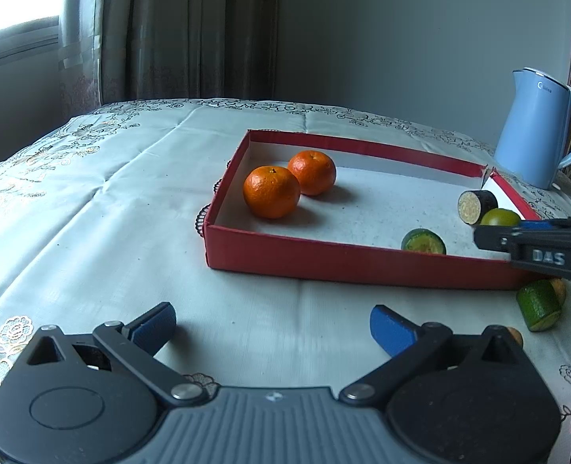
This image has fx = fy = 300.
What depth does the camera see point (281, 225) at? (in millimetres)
224mm.
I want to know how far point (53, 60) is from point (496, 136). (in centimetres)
154.8cm.
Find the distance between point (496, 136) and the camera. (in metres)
0.932m.
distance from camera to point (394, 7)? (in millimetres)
857mm.
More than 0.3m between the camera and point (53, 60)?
Yes.
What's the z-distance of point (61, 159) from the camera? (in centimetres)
30.7cm.
